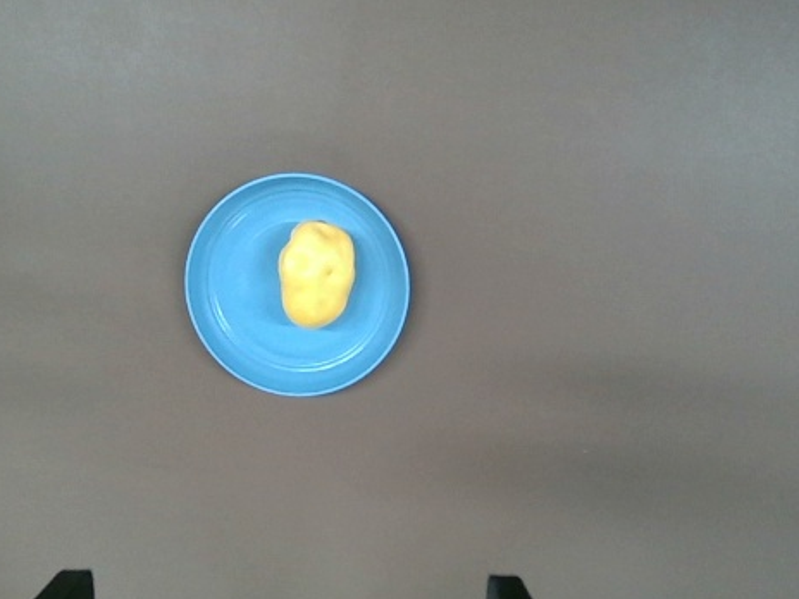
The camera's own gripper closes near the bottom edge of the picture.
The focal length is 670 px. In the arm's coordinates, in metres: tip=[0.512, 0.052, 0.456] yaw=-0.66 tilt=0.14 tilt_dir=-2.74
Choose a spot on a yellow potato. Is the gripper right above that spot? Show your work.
Yellow potato: at (319, 257)
Spot straight below the gripper: (358, 293)
Offset right in the picture ~ -0.031 m
Offset up in the picture ~ 0.038 m
Picture right, in the arm's axes = (cos(yaw), sin(yaw)) = (cos(-0.66), sin(-0.66)) = (0.790, -0.613)
Picture up, in the arm's axes = (-sin(yaw), cos(yaw)) = (0.613, 0.790)
Move = offset right * picture right + offset up * picture up = -0.031 * (0.790, -0.613) + 0.038 * (0.613, 0.790) = (-0.001, 0.049) m
Target = tip + move = (0.512, 0.052) + (-0.001, 0.049) = (0.511, 0.101) m
Length of the move = sqrt((-0.001)**2 + 0.049**2) = 0.049 m
Lined up (within 0.02 m)? 0.049 >= 0.02, so no
